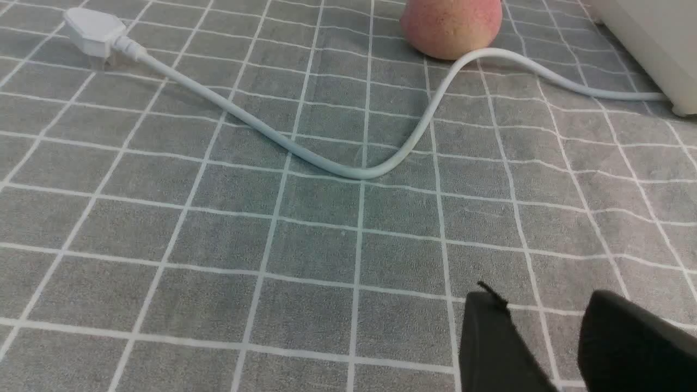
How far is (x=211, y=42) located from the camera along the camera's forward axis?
39.3 cm

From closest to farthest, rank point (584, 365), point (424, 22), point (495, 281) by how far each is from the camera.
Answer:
point (584, 365)
point (495, 281)
point (424, 22)

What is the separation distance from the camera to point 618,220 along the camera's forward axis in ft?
1.030

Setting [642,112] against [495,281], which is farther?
[642,112]

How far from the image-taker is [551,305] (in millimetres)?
260

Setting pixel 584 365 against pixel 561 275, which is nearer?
pixel 584 365

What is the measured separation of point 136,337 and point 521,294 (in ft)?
0.624

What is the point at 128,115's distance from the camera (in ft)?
1.032

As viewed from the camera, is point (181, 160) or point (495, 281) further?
point (181, 160)

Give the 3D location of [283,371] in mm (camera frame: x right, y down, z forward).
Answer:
(-30, 74, 215)

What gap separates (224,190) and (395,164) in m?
0.107

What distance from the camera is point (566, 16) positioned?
20.99 inches

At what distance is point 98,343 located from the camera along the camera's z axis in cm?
21.1

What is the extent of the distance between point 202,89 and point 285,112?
0.184 feet

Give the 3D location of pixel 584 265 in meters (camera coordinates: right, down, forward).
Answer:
(0.133, 0.037, 0.283)

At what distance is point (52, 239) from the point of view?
0.243 metres

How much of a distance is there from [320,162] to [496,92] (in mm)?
179

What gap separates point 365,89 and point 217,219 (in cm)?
16.9

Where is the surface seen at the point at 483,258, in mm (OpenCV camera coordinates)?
(74, 32, 276)

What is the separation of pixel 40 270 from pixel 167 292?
0.060m

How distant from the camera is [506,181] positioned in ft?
1.066

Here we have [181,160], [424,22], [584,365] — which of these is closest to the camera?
[584,365]

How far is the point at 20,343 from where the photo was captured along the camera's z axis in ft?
0.677
